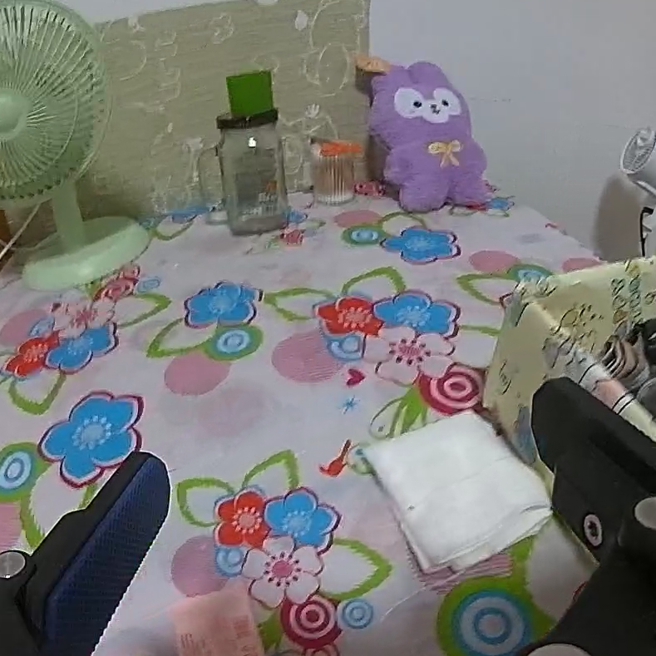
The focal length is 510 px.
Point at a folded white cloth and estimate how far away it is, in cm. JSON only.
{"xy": [461, 500], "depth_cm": 24.1}
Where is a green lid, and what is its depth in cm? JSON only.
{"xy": [251, 95], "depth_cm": 52.1}
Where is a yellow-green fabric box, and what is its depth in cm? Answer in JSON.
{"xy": [527, 337], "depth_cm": 25.6}
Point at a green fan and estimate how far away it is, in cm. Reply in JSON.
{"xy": [16, 121], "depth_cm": 36.4}
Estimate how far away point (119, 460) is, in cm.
29.6
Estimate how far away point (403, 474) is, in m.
0.263
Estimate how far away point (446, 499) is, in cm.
24.4
